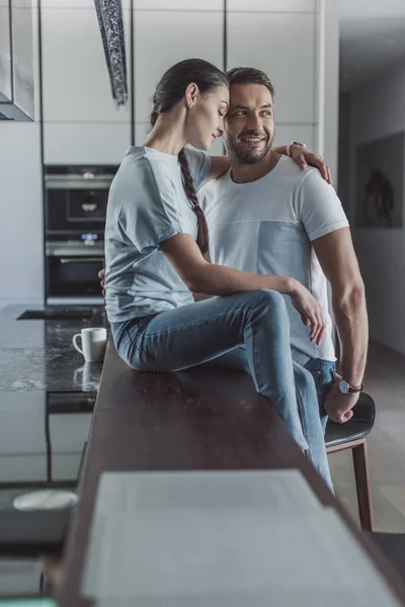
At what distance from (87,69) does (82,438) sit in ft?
12.9

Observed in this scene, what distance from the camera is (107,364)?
205 cm

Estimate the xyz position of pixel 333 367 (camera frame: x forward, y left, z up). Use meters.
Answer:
(2.27, -0.37, -0.18)

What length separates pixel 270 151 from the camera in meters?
2.40

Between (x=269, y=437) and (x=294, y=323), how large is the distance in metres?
0.87

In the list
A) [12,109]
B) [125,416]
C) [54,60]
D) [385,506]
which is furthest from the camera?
[54,60]

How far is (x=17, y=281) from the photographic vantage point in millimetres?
5156

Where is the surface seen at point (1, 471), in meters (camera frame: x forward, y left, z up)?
(1.30, 0.32, -0.27)

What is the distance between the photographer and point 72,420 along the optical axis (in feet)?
5.55

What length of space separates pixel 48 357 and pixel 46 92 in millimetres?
2907

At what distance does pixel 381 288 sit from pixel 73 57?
422cm

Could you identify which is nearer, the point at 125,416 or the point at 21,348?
the point at 125,416

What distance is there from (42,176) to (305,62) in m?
1.82

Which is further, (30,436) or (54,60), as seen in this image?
(54,60)

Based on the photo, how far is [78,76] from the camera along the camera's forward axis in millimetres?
5016

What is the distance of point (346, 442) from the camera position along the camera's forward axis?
2.47 meters

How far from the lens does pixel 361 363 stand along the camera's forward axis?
87.2 inches

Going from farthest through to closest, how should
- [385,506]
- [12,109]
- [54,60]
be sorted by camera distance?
[54,60] → [385,506] → [12,109]

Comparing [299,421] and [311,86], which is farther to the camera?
[311,86]

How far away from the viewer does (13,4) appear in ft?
7.77

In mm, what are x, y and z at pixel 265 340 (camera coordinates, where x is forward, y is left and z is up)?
(1557, -122, -71)

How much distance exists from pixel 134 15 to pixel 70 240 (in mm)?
1457

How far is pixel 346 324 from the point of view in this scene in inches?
86.0
